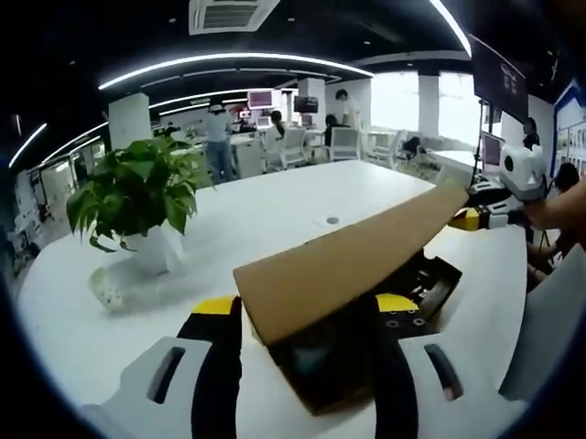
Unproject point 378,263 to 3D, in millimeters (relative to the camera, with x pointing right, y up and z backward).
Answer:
(45, -30, -105)

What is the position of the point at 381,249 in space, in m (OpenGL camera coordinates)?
(0.050, -0.023, -0.112)

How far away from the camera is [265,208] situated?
0.651 meters

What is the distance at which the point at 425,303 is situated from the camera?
210mm

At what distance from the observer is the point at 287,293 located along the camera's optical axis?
9.4 centimetres

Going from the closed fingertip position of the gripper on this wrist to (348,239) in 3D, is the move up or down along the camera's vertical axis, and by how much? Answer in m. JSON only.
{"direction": "up", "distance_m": 0.033}

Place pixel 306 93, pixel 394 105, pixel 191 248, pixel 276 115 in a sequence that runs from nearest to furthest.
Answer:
pixel 191 248
pixel 276 115
pixel 394 105
pixel 306 93

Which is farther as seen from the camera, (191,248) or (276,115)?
(276,115)

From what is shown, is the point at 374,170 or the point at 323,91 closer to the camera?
the point at 374,170

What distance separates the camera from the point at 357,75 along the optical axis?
4931 millimetres

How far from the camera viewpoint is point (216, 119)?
2199 mm

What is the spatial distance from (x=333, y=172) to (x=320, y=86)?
623.1 cm

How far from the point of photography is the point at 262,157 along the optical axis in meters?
3.109

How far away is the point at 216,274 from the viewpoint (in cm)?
37.2

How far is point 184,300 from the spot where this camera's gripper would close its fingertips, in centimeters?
31.3

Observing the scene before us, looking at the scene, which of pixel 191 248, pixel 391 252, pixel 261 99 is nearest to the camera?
pixel 391 252

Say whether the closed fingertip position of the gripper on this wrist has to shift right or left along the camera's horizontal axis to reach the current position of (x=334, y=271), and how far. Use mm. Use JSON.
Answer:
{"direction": "right", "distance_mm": 21}

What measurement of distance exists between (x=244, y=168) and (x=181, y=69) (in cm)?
335.8

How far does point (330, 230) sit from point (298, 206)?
177 millimetres

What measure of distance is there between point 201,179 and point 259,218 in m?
0.222

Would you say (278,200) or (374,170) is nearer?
(278,200)

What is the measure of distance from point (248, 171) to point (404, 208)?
10.492 ft

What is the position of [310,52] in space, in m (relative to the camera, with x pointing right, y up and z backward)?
(0.237, 3.959, -3.615)

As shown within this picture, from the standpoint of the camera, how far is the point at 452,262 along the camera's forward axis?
35.5 cm

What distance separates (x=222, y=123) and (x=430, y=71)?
16.585 feet

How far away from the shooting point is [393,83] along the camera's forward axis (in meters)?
4.197

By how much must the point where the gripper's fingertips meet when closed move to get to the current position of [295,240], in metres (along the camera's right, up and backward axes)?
(-0.012, -0.022, -0.357)
